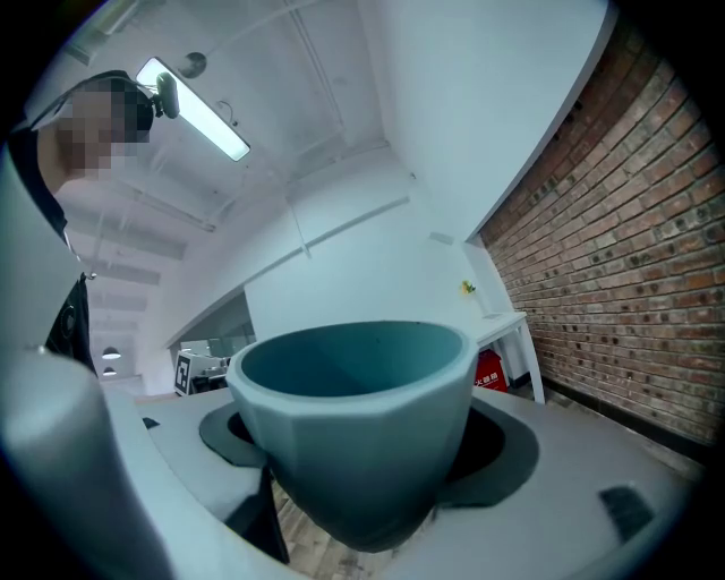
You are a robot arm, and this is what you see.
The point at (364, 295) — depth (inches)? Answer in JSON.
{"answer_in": 64.8}
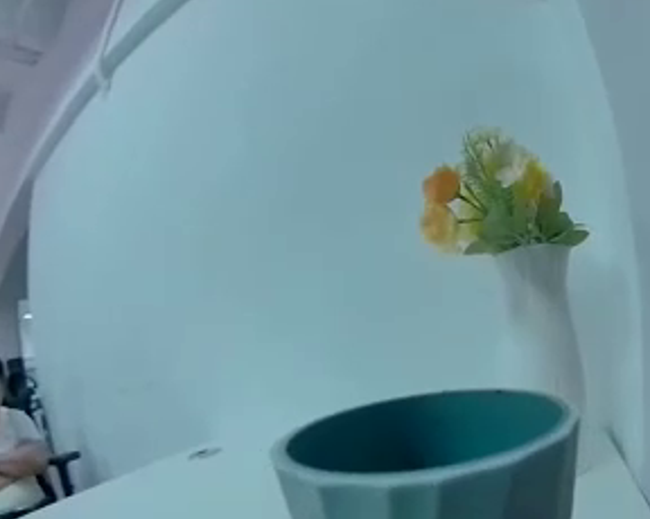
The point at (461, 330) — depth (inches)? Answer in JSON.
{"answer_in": 17.1}
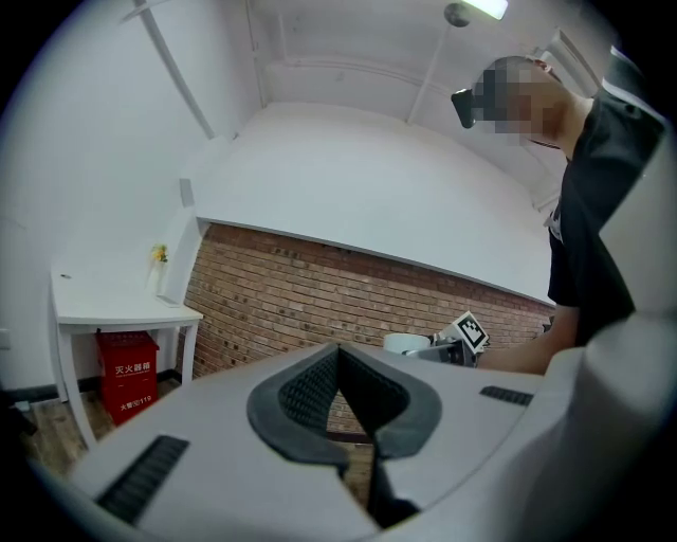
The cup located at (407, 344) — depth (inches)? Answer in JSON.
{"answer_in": 8.6}
